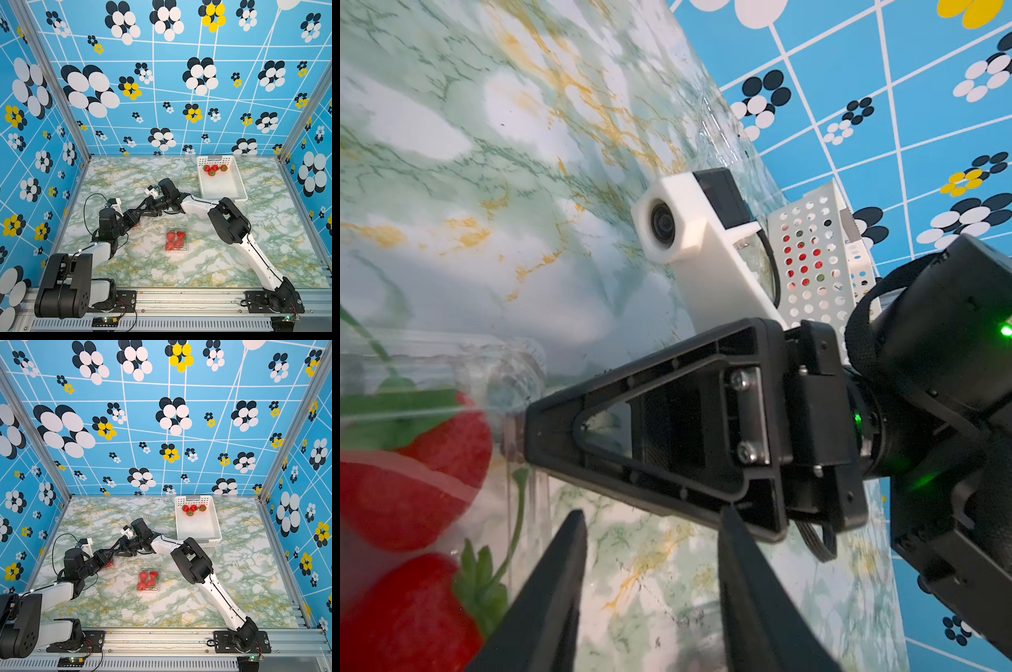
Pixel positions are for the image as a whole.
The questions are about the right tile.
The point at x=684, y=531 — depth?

233 mm

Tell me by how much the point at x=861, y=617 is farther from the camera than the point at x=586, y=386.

376 mm

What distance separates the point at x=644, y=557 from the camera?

200 mm

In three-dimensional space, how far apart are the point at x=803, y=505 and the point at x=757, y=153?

471 mm

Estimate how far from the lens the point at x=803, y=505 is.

131 mm

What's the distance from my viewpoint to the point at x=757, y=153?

504 mm

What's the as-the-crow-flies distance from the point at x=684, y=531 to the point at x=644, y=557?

40 mm

